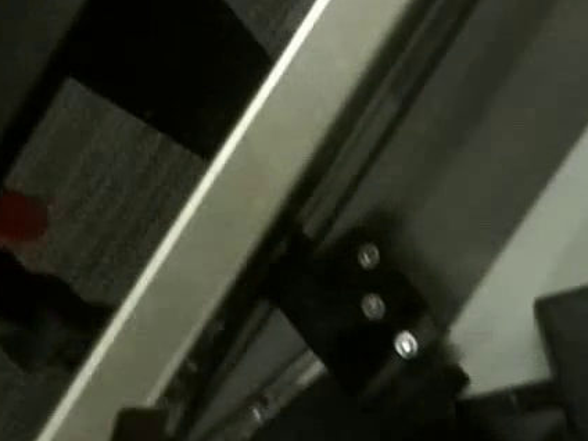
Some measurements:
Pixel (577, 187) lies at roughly 26.4 cm from the camera.
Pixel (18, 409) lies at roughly 114.6 cm from the camera.
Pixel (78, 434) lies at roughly 21.2 cm from the camera.
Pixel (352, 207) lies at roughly 27.4 cm from the camera.
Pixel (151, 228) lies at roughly 112.9 cm from the camera.
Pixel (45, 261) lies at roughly 115.3 cm from the camera.
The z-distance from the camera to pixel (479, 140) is 27.0 cm.
